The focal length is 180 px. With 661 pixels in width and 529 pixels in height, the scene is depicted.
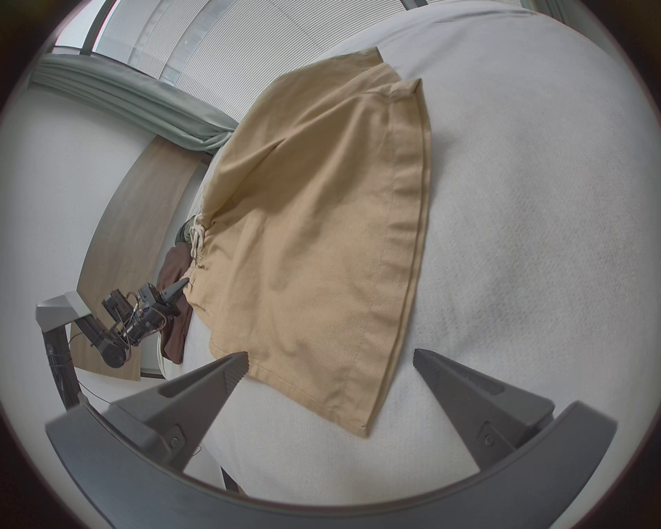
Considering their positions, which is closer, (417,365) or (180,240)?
(417,365)

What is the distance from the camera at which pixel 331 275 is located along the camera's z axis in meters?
0.127

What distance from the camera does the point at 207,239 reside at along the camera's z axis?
0.319 meters

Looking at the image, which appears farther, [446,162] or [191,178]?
[191,178]

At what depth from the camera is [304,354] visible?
0.398 feet

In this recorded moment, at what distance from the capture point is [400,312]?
91 mm

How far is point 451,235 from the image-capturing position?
0.272 feet

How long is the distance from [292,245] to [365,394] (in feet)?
0.423

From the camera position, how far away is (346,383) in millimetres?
96

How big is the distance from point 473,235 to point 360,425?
4.75 inches

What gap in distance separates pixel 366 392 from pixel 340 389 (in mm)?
18

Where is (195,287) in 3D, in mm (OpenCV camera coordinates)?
(-266, 45, 300)

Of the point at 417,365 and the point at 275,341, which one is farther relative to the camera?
the point at 275,341

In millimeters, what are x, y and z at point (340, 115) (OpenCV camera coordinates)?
(9, -124, 122)

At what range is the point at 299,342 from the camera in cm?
12.7

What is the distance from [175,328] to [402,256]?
522 mm

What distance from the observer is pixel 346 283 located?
11.7cm

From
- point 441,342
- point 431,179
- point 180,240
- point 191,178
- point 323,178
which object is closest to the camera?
point 441,342

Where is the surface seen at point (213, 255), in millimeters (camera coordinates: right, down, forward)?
(-212, -16, 291)

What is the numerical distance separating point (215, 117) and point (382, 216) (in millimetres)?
1411

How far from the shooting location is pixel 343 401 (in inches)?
3.63

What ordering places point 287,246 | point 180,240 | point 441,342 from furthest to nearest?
point 180,240, point 287,246, point 441,342

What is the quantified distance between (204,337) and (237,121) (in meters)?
1.418
